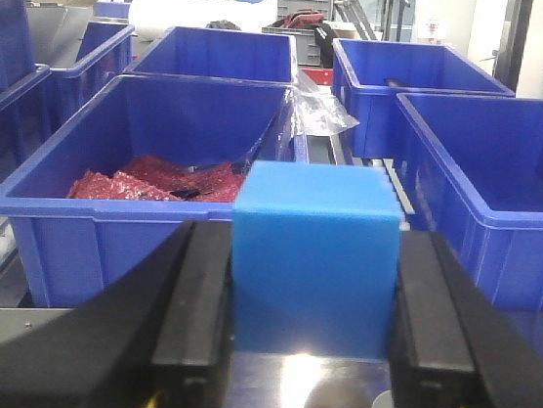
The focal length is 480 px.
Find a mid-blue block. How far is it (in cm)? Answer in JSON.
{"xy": [314, 255], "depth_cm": 9.5}
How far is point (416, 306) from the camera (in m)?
0.09
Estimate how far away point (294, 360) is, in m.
0.50
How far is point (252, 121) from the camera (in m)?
0.96
